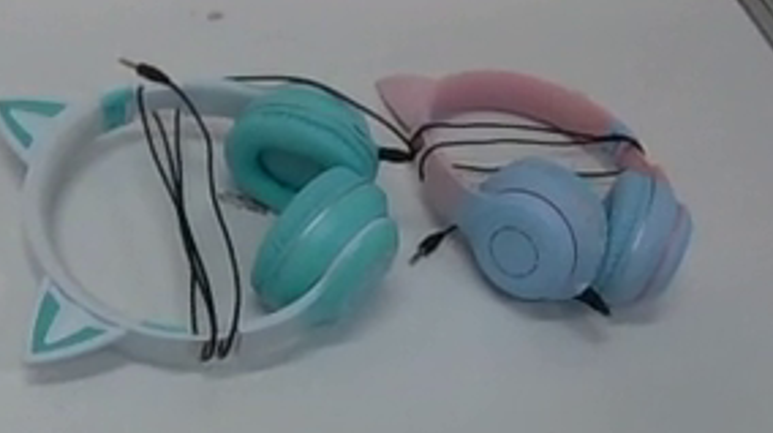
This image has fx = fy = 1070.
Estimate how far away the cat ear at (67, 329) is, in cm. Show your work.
Actual span ≈ 3.5 cm
Edge pixels: (44, 364), (83, 308)
Span in pixels = √((83 - 44)² + (364 - 308)²) = 68 px
Depth = focal length × actual span / span in pixels = 1070 × 3.5 / 68 = 55.1 cm
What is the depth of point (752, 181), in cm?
84.0
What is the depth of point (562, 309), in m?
0.687
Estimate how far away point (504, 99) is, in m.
0.762
